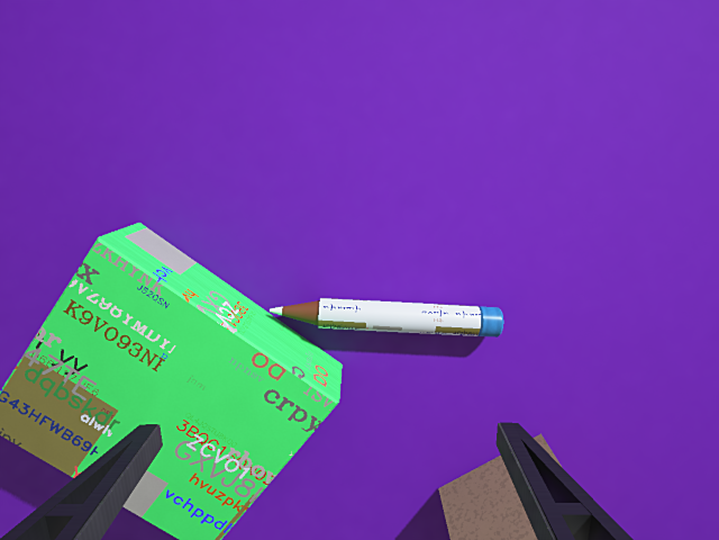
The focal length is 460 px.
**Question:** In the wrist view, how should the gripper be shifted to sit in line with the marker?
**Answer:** Move the gripper 2.3 cm to the right and 0.6 cm up.

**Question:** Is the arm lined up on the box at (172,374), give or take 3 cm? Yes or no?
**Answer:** No.

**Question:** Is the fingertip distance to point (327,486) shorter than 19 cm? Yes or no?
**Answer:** Yes.

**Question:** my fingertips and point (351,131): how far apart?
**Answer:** 11.3 cm in a straight line.

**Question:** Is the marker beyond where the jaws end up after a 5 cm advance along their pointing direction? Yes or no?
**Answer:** Yes.

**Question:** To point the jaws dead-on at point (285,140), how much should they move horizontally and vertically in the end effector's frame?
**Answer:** Move 2.1 cm to the left and 7.5 cm up.

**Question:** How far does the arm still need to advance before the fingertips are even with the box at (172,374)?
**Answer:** Estimated 4.8 cm.

